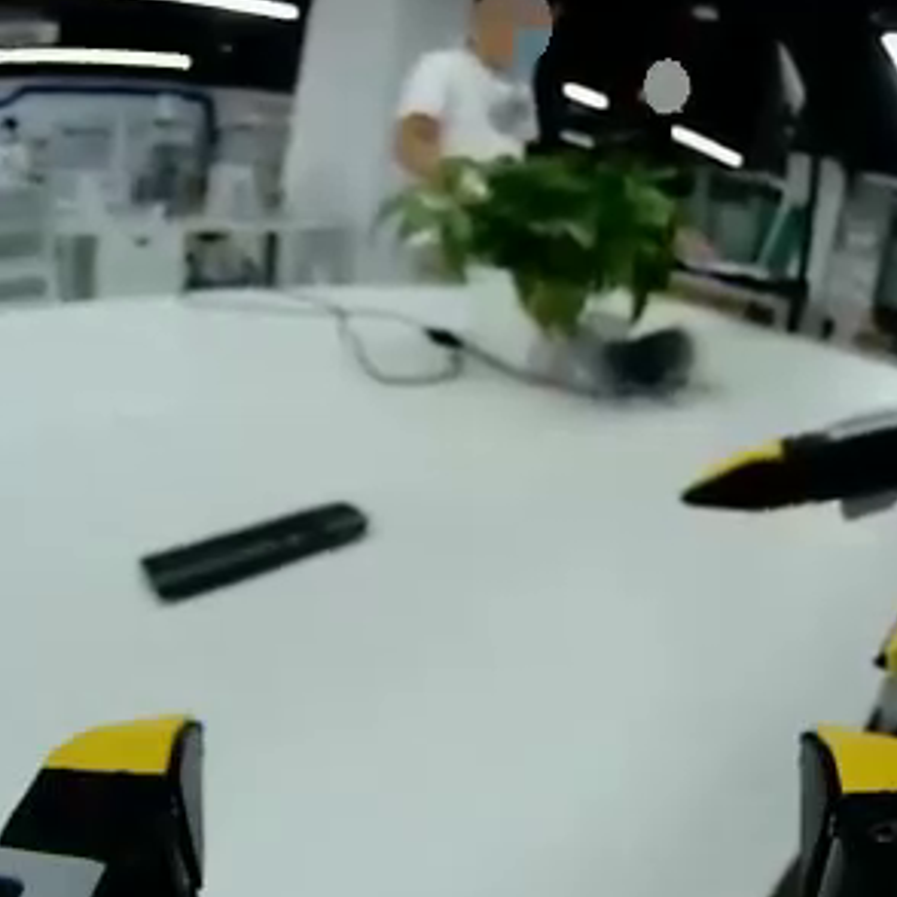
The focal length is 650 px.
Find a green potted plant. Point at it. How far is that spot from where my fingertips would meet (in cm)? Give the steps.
Where the fingertips would meet: pixel (494, 657), depth ≈ 12.4 cm
Green potted plant: pixel (581, 230), depth ≈ 70.3 cm
Ahead = object depth - fingertip depth = 70.3 - 12.4 = 57.9 cm
Right of the fingertips ≈ 8.5 cm
Down from the fingertips ≈ -24.8 cm
Distance = √(ahead² + right² + down²) = √(57.9² + 8.5² + (-24.8)²) = 63.6 cm
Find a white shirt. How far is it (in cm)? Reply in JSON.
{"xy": [486, 111], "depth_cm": 157.4}
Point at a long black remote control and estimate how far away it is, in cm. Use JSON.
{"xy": [242, 553], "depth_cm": 35.4}
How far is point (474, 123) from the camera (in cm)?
156.6
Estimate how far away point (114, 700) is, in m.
0.243
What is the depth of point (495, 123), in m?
1.606
